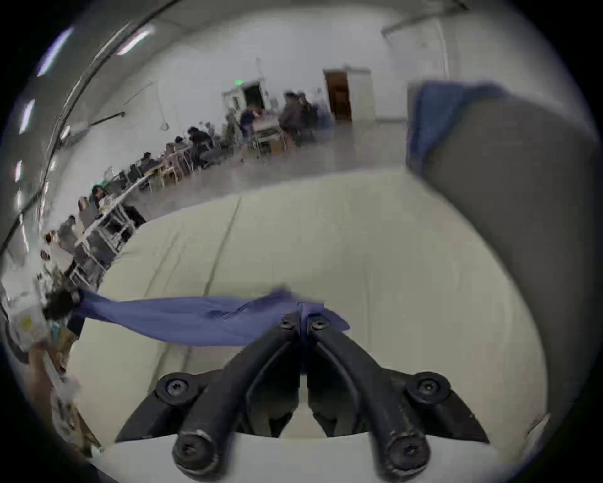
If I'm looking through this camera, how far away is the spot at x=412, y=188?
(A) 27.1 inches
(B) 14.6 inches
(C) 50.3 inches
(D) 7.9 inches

A

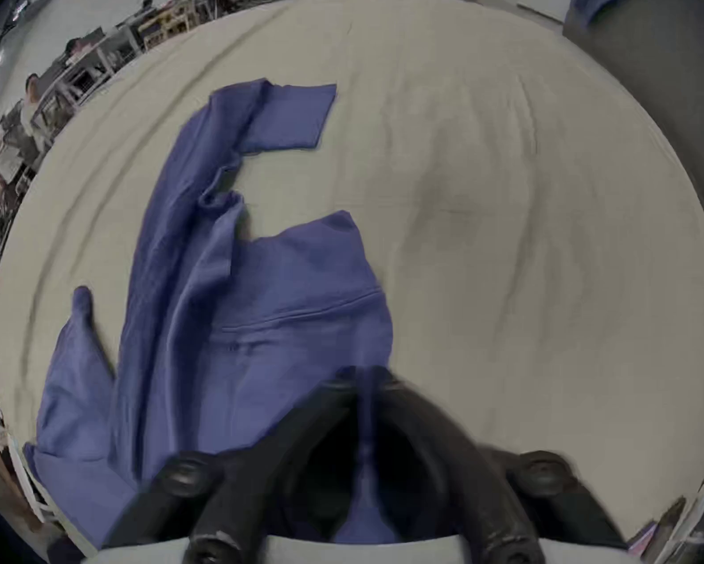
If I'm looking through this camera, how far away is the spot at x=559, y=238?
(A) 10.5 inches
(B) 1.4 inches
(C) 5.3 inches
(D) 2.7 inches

C

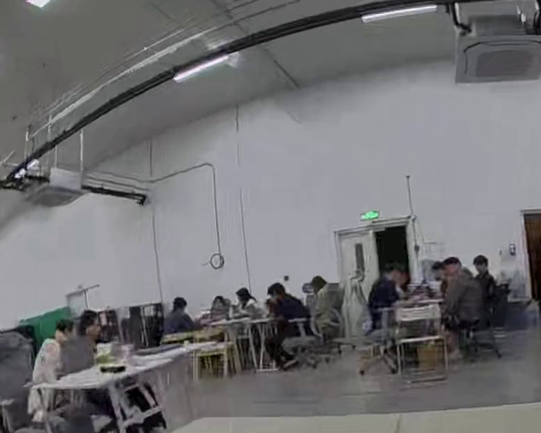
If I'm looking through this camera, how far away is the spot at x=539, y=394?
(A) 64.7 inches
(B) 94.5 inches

B

